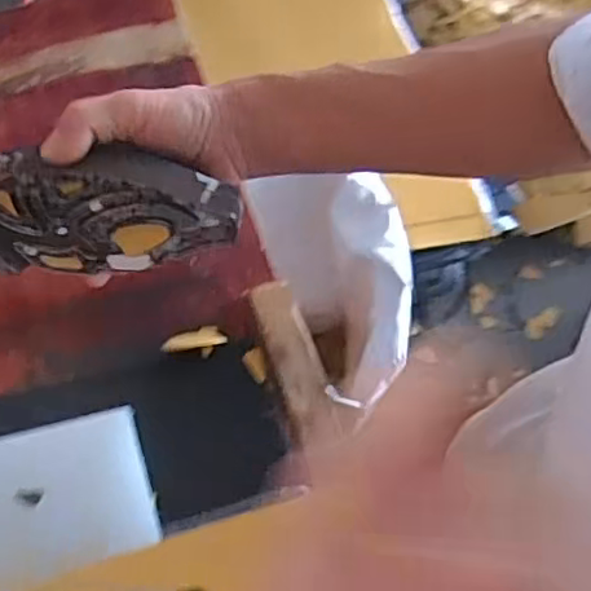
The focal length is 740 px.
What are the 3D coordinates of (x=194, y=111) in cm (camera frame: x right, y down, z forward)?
(-6.2, -10.8, 43.5)

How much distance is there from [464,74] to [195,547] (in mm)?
327

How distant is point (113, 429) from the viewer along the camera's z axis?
49.0cm

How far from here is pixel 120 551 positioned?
457mm

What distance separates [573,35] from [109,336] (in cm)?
35.5

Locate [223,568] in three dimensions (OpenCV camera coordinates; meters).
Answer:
(-0.049, 0.174, 0.464)

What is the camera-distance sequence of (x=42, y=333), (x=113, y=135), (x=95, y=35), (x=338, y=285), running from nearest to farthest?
(x=113, y=135), (x=42, y=333), (x=95, y=35), (x=338, y=285)

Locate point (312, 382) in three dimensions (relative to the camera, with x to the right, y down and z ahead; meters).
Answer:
(0.007, 0.063, 0.542)

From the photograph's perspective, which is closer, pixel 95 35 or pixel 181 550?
pixel 181 550

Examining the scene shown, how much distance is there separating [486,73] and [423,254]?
0.90 m

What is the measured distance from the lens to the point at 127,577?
45.2cm

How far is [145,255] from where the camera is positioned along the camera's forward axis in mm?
476

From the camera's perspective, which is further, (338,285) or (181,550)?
(338,285)

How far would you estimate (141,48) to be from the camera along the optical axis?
0.67 m

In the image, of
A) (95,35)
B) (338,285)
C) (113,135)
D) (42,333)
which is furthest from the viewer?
(338,285)

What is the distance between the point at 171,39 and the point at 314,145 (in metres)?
0.29

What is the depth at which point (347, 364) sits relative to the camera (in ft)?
4.46

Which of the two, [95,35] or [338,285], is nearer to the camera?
[95,35]

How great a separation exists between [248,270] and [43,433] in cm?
20.7

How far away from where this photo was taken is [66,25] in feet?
2.21

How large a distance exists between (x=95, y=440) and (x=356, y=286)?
32.69 inches

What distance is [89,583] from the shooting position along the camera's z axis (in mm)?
447

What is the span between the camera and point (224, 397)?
0.56m
